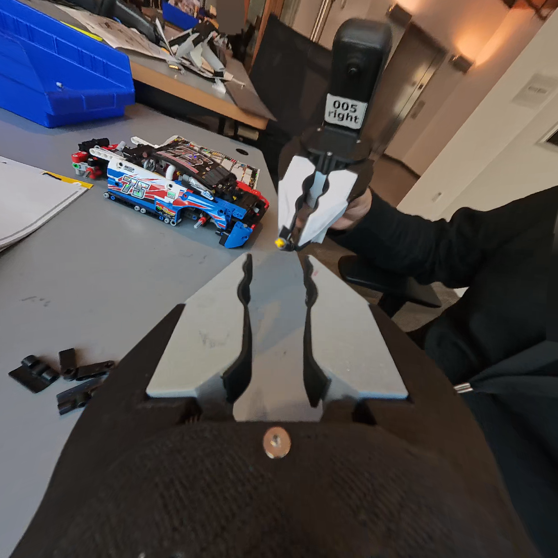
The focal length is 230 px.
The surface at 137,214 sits 0.309 m from the camera.
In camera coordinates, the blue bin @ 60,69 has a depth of 0.470 m.
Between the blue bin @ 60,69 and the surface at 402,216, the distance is 0.717 m.
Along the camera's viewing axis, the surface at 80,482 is 0.047 m out.
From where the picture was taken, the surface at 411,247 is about 0.377 m away.
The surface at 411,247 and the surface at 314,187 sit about 0.220 m from each other.
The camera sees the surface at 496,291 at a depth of 0.273 m.
